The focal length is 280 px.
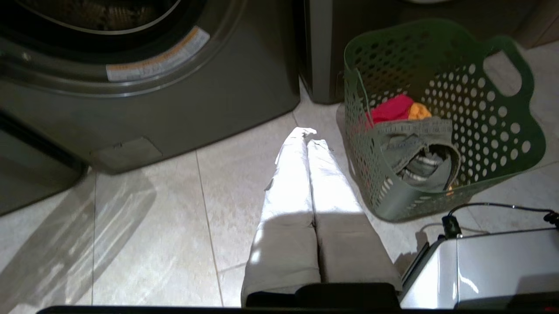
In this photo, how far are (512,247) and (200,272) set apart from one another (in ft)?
2.136

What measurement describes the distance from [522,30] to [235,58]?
3.070 ft

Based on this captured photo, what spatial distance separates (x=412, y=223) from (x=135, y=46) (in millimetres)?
771

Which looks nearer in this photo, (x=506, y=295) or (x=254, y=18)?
(x=506, y=295)

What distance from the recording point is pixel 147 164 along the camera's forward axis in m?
0.893

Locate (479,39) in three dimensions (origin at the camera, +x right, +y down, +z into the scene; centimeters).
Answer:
(58.6, -34.8, 82.1)

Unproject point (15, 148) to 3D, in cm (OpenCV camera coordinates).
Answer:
(-65.8, -2.3, 70.9)

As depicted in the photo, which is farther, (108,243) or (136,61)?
(108,243)

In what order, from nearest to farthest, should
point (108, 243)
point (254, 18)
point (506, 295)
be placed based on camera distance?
point (506, 295)
point (254, 18)
point (108, 243)

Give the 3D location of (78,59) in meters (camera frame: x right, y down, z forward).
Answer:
(-0.407, -0.201, 0.577)

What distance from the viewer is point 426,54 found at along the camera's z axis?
68.7 cm

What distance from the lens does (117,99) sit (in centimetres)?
63.9

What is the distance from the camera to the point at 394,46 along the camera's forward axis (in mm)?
665

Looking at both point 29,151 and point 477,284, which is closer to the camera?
point 477,284

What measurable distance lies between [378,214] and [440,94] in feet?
1.109

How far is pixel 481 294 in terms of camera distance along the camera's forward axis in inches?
16.33

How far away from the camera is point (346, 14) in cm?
63.8

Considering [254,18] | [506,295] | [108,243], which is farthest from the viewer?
[108,243]

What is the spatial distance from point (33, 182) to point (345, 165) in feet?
2.922

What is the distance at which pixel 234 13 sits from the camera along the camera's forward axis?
1.900 feet

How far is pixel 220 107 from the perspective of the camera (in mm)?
772

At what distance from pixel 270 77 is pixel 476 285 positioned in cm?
61.3

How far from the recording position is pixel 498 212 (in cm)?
70.6
